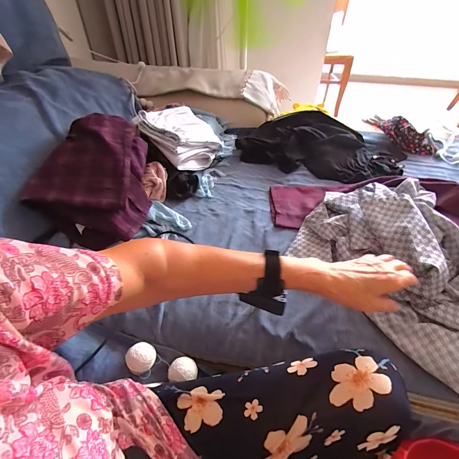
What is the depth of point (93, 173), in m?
0.524
